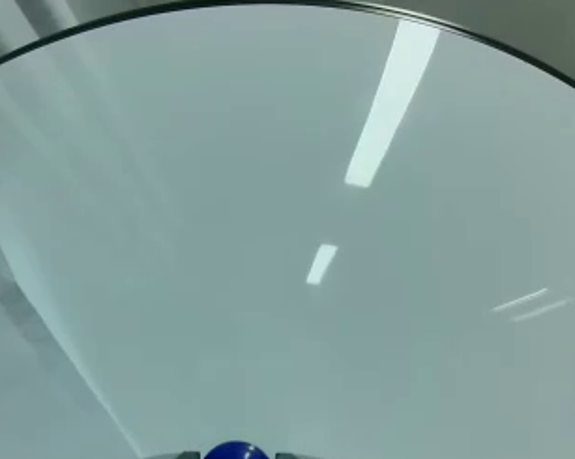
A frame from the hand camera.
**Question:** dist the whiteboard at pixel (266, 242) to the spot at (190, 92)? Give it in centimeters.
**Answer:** 12.7

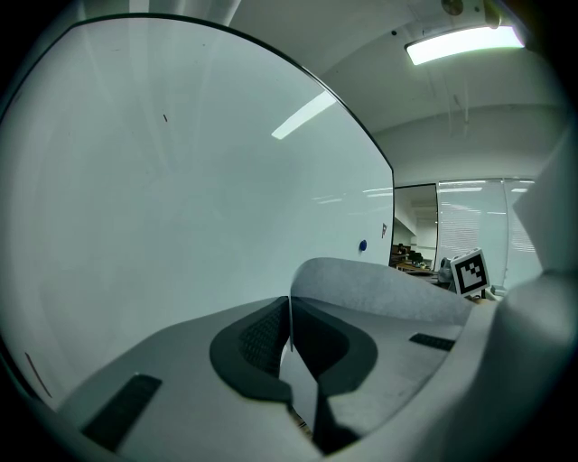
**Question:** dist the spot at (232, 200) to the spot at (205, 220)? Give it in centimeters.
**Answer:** 3.7

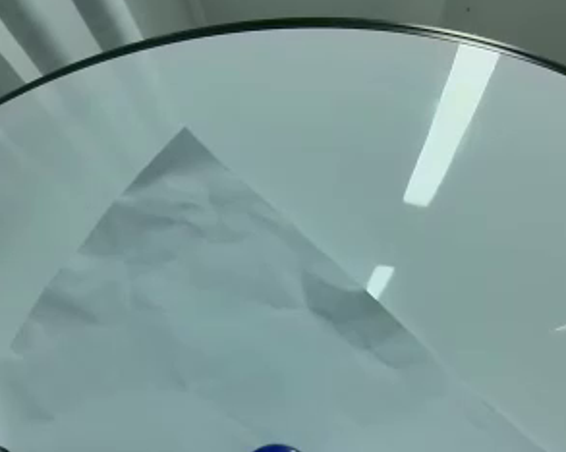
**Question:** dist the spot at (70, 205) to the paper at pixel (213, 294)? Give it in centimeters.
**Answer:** 13.4

